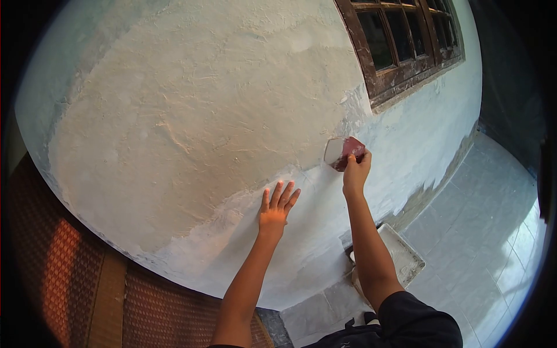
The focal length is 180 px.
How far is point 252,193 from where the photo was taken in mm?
442

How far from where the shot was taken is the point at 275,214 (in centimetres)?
45.6

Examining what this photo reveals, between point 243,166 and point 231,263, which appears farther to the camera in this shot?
point 231,263

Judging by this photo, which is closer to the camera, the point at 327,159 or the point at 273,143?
the point at 273,143

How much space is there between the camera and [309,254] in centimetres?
73.2

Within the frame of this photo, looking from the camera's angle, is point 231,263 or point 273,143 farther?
point 231,263

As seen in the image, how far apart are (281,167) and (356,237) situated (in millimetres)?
243

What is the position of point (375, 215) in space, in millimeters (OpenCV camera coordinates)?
(477, 184, 764)

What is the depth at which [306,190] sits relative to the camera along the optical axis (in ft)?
1.631

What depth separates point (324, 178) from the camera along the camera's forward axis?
0.501 metres

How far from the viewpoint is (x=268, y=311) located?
130.4cm

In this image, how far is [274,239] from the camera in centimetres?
41.8

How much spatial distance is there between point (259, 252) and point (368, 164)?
1.081 ft

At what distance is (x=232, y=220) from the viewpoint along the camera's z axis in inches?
18.57

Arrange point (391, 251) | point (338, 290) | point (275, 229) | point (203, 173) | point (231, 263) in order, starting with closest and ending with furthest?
point (203, 173)
point (275, 229)
point (231, 263)
point (391, 251)
point (338, 290)

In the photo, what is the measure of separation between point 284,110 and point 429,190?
1.328m

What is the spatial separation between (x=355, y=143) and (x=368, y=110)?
111mm

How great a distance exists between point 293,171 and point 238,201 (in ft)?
0.517

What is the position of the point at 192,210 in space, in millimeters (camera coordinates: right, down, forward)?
(-215, 80, 407)

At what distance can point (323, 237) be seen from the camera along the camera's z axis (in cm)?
69.0

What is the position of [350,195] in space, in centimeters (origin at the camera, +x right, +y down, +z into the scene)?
(16.4, 4.0, 38.2)

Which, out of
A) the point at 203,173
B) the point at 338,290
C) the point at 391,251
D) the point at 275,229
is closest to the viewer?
the point at 203,173

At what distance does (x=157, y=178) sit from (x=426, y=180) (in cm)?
131.9
